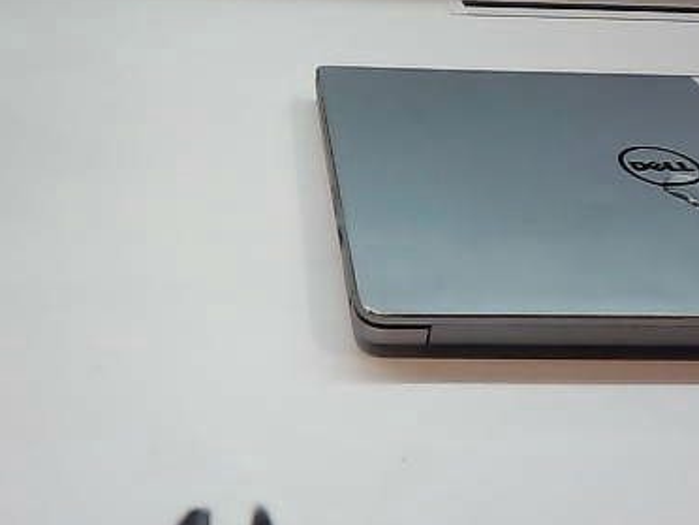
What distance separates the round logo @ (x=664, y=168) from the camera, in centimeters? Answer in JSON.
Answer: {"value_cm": 42.3}
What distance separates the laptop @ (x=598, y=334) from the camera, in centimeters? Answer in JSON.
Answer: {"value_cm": 33.0}
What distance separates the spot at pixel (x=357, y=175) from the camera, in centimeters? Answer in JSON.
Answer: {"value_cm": 39.2}
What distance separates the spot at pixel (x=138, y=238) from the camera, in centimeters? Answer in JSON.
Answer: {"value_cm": 37.6}
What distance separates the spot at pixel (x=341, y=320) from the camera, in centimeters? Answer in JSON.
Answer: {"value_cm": 34.3}
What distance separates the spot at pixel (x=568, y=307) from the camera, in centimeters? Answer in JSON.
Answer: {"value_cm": 32.8}
